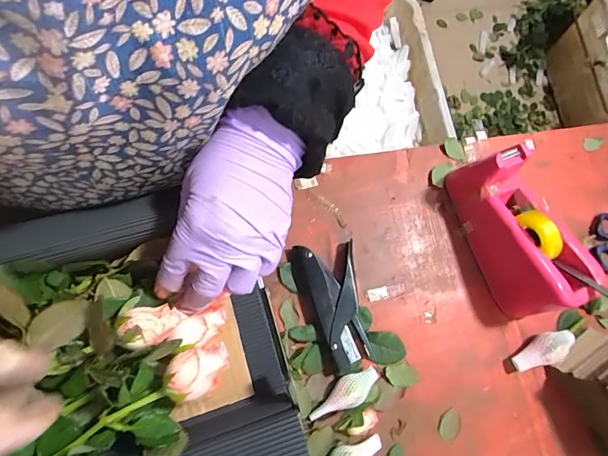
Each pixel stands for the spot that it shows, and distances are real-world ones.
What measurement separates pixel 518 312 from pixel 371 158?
0.272m

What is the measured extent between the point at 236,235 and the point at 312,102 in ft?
0.338

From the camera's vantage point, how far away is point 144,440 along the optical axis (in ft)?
0.904

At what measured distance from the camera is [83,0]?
0.151 m

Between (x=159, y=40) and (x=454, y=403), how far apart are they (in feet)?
1.567

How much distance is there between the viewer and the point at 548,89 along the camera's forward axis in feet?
5.080

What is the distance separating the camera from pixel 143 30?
0.183 m

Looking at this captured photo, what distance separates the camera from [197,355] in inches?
11.05

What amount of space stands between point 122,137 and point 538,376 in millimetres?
536

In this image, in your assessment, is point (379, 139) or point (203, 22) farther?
point (379, 139)

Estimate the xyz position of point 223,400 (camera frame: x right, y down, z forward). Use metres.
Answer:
(-0.066, 0.143, 0.329)

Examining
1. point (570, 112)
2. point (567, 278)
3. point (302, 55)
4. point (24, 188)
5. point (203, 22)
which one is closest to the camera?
point (203, 22)

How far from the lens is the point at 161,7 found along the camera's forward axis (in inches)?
7.03

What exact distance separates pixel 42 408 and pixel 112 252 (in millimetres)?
126

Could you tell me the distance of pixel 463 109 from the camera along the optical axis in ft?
4.859

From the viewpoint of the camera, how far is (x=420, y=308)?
49.2 cm

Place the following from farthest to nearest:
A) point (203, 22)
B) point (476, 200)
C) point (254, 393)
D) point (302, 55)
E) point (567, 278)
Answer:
1. point (476, 200)
2. point (567, 278)
3. point (254, 393)
4. point (302, 55)
5. point (203, 22)

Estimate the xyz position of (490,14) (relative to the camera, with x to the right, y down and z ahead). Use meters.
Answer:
(0.759, -0.870, 1.574)

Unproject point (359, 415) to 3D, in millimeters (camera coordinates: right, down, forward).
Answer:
(60, 204, 426)

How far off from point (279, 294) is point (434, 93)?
2.805 feet

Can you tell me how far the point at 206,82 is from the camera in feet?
0.701

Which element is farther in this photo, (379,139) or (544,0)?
(544,0)

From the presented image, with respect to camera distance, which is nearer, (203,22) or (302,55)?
(203,22)
